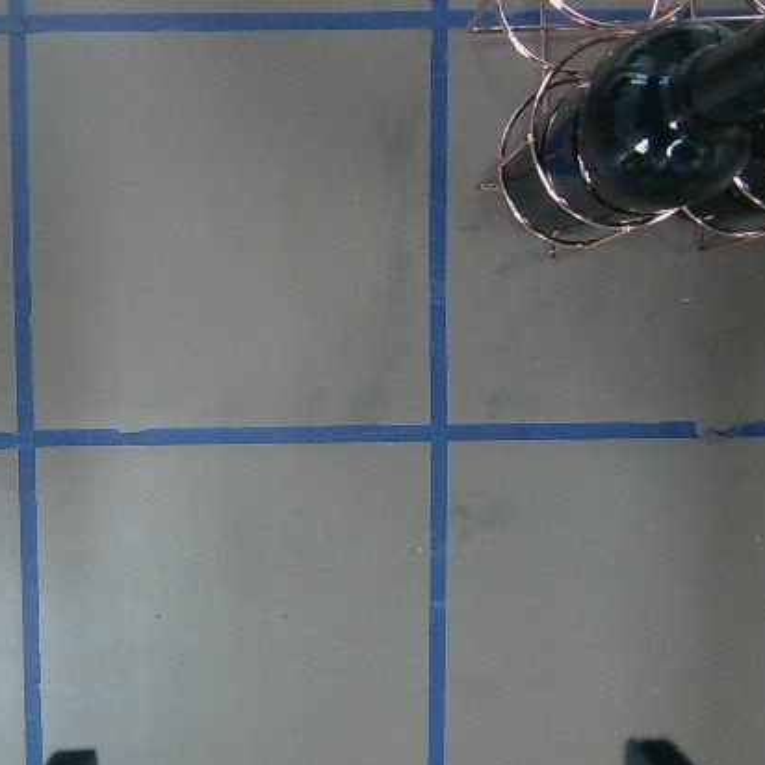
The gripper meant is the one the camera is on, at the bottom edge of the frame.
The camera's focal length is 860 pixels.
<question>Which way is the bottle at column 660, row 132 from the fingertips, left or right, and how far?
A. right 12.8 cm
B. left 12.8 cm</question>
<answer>A.</answer>
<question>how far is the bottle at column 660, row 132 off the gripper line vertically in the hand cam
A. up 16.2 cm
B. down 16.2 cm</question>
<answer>A.</answer>
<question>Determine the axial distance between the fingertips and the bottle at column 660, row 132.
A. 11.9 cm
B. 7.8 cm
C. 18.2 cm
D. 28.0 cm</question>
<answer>C.</answer>
